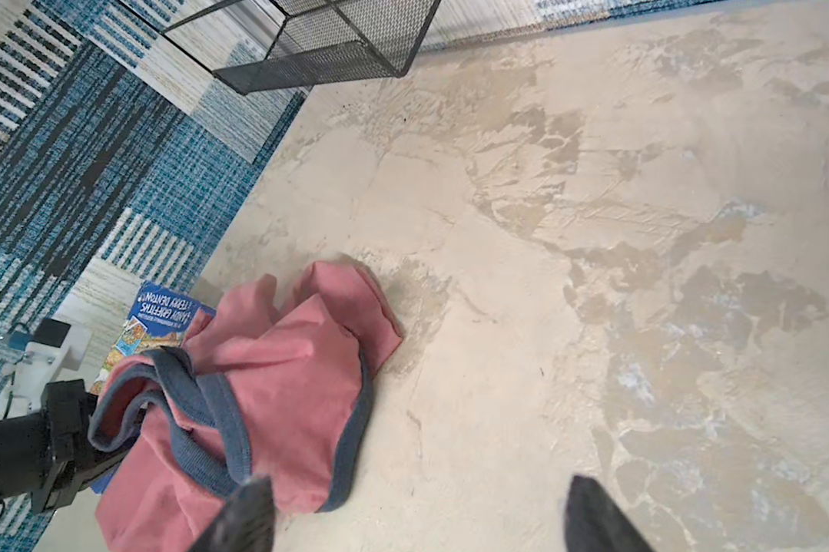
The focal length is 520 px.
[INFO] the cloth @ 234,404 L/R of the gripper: left
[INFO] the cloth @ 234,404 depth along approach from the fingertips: 18.2 centimeters
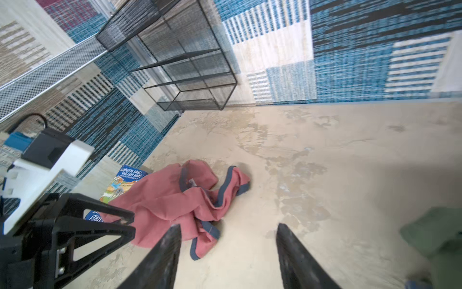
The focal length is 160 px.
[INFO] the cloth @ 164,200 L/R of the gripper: left
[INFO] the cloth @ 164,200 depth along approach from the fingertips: 21.0 centimeters
